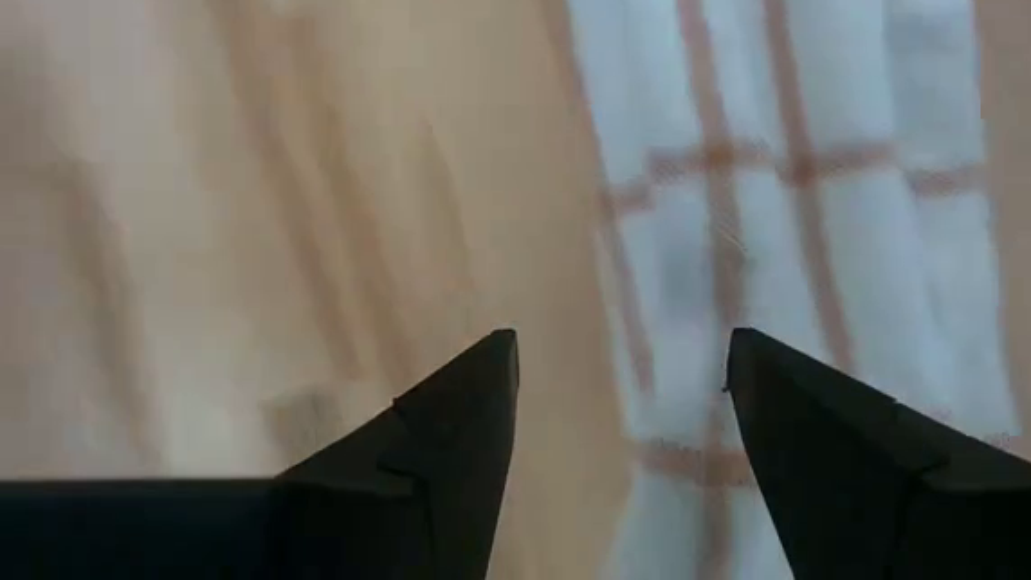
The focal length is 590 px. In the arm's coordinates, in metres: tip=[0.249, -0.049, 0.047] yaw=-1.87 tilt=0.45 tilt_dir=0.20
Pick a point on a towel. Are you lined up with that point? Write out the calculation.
Towel: at (792, 202)
Spot straight below the gripper: (658, 330)
Gap right in the image ≈ 0.036 m
Gap up in the image ≈ 0.035 m
Image right, in the arm's axes = (cos(yaw), sin(yaw)) = (cos(-1.87), sin(-1.87)) = (-0.295, -0.956)
Image up, in the arm's axes = (-sin(yaw), cos(yaw)) = (0.956, -0.295)
Move = gap right * image right + gap up * image up = 0.036 * (-0.295, -0.956) + 0.035 * (0.956, -0.295) = (0.023, -0.045) m
New position = tip + move = (0.249, -0.049) + (0.023, -0.045) = (0.272, -0.094) m
Length of the move = sqrt(0.023^2 + (-0.045)^2) = 0.051 m
Lined up (within 0.02 m)? 0.051 >= 0.02, so no
